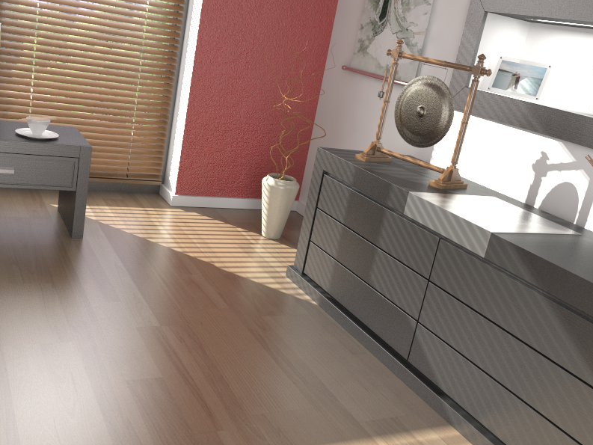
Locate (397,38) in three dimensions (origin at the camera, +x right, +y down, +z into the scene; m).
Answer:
(0.49, -0.90, 3.25)

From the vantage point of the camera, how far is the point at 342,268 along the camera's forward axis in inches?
104

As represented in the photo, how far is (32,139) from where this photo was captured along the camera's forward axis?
2.77m

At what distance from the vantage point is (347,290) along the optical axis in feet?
8.56

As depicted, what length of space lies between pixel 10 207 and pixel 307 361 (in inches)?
69.4

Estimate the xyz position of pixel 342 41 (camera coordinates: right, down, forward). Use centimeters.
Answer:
(26, -101, 370)

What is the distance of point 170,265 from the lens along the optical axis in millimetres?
2855

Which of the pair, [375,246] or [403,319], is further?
[375,246]

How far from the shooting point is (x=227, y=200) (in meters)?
3.84

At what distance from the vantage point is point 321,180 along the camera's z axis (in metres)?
2.80

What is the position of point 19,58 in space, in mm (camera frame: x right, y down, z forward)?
(-1380, -817, 3262)

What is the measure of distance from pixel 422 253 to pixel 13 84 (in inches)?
90.9

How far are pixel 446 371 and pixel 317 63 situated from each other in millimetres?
2233

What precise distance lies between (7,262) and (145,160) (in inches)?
51.1

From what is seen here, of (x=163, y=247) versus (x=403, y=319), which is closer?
(x=403, y=319)

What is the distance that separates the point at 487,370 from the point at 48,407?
4.07 ft

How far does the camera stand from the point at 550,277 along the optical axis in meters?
1.79

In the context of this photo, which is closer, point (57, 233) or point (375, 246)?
point (375, 246)

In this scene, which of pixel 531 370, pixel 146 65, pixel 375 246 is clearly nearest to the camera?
pixel 531 370

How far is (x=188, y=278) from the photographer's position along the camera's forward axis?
9.05ft

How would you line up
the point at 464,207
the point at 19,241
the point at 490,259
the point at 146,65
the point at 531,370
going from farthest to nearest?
the point at 146,65 → the point at 19,241 → the point at 464,207 → the point at 490,259 → the point at 531,370

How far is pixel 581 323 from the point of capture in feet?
5.58

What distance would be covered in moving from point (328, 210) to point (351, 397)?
2.88ft
